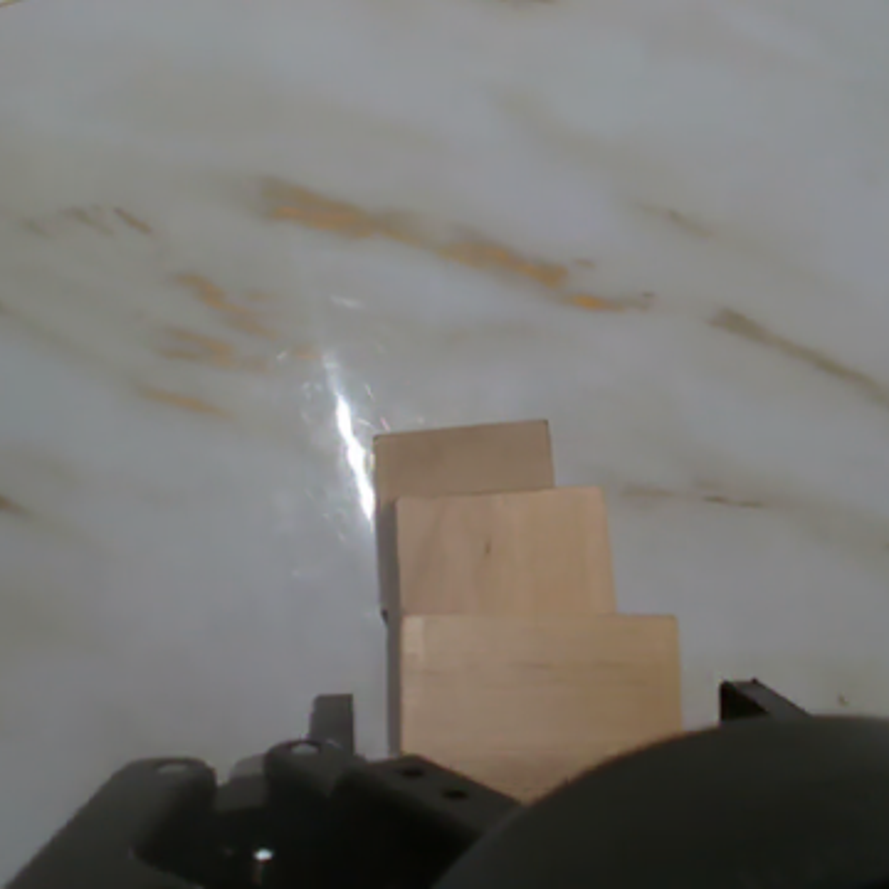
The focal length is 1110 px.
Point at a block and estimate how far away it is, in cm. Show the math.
Location: (505, 554)
Endpoints: (399, 561), (609, 549)
Size in pixels = √((609 − 399)² + (561 − 549)²) = 210 px
True size ≈ 4.7 cm
Distance from the camera = focal length × true size / size in pixels = 1110 × 4.7 / 210 = 24.8 cm
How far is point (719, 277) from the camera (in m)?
0.36
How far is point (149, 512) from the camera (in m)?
0.35
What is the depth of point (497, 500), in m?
0.25
